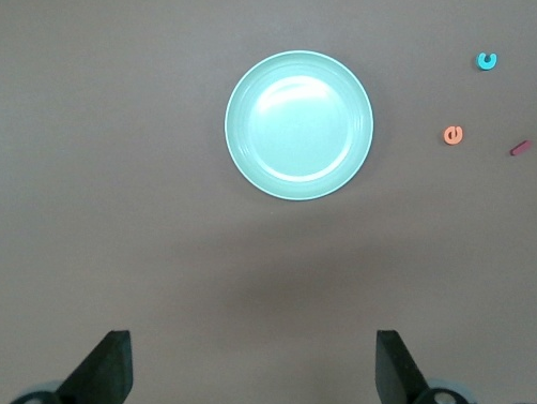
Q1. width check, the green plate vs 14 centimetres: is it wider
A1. Yes.

